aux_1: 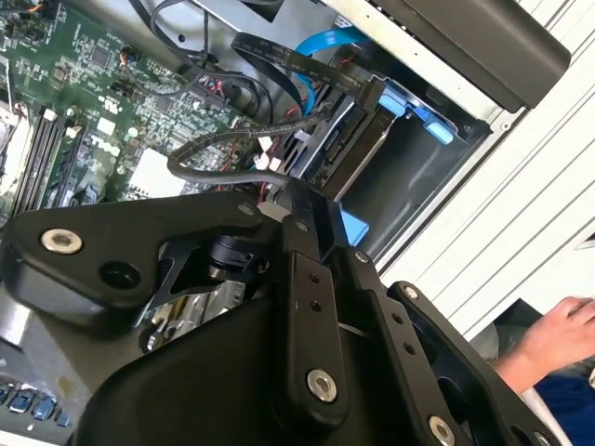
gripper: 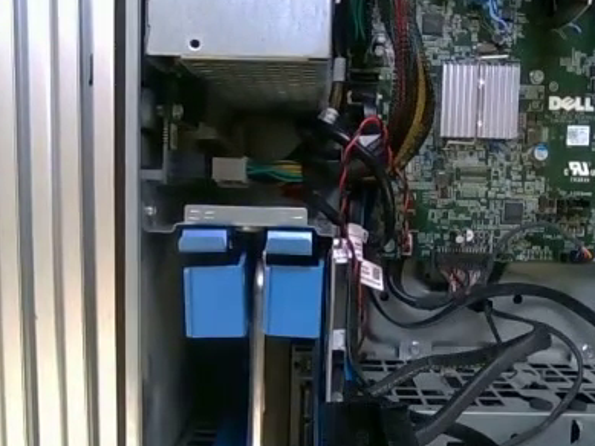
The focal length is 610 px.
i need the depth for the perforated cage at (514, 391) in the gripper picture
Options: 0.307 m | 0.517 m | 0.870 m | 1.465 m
0.307 m
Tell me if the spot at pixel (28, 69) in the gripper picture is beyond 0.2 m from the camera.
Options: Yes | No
Yes
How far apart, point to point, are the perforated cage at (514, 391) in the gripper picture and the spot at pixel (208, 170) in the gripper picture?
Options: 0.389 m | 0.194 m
0.194 m
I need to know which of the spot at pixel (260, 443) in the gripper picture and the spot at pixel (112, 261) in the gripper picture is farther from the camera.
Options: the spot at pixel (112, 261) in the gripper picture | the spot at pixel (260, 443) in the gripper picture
the spot at pixel (112, 261) in the gripper picture
